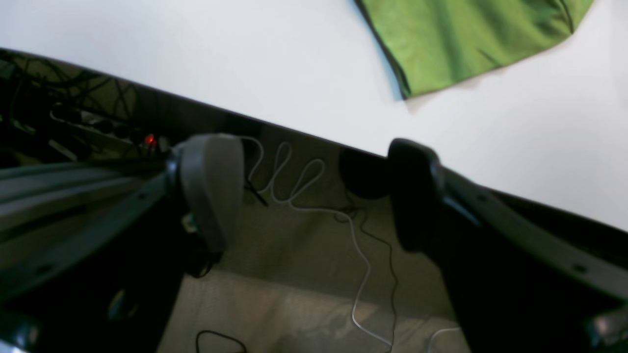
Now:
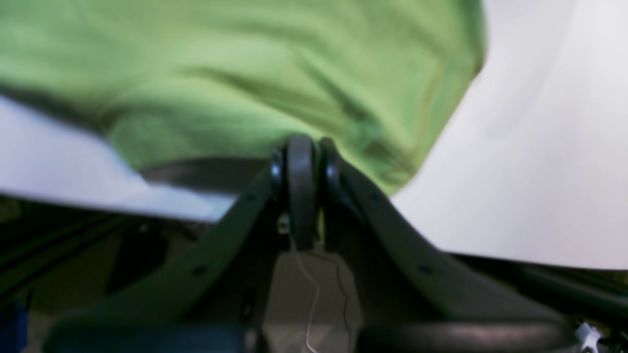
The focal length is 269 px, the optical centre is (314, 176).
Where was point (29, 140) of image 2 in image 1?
[237, 60]
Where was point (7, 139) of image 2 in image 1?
[221, 57]
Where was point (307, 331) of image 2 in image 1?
[354, 306]
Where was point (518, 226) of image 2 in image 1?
out of view
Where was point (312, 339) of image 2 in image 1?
[358, 314]
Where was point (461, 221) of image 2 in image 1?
[595, 183]
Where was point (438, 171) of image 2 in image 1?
[580, 127]
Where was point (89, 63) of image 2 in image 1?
out of view
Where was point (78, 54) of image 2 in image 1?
out of view
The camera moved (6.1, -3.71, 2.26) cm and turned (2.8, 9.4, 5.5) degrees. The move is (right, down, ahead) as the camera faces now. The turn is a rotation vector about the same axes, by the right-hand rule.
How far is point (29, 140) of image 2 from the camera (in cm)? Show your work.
Same point in image 1: (237, 60)
Lens distortion: small
Without the rotation = (237, 60) rotated by (-2.8, -9.4, -5.5) degrees = (178, 79)
Disparity in x = 178 − 29 = 149 px
Pixels from centre = 178 − 314 = -136 px
Depth = (focal length × move right − pixels from centre × move ahead) ÷ disparity = (269 × 6.1 − (-136) × 2.26) ÷ 149 = (1640.9 − (-307.36)) ÷ 149 = 1948.26 ÷ 149 = 13.1 cm
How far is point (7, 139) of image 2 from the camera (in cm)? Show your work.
Same point in image 1: (221, 57)
Lens distortion: too large to triangulate
Depth by eye ≈ 12.4 cm
